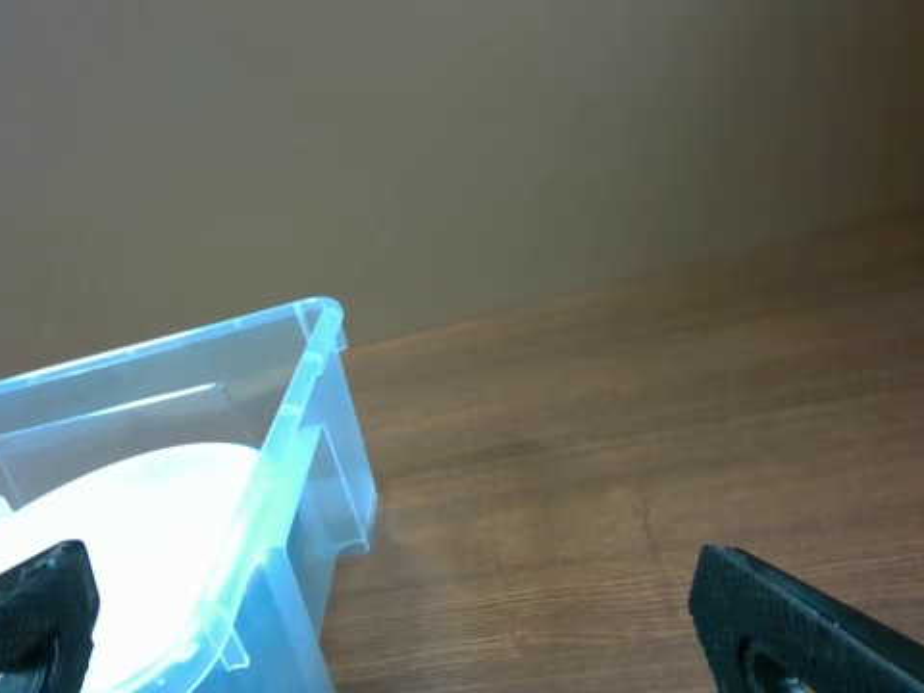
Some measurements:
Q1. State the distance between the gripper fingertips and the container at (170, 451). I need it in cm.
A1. 34.8 cm away.

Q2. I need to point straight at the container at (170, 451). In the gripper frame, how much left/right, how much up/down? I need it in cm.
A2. Move the gripper 15.8 cm to the left and 16.0 cm down.

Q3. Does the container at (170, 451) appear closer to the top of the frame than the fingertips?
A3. Yes.

